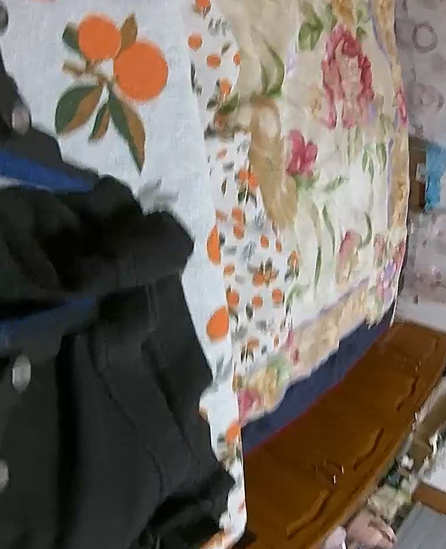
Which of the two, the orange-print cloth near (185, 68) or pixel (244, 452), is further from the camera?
Pixel (244, 452).
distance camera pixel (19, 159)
7.4 cm.
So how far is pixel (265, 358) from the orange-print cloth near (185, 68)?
64.5 cm.
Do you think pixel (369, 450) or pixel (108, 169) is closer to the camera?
Pixel (108, 169).
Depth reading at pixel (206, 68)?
41.2 cm.
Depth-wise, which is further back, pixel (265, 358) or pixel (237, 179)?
Pixel (265, 358).
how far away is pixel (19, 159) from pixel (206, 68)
41.8 cm.
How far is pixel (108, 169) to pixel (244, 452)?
82.4 cm.
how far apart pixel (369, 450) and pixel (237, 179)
128.6 cm.
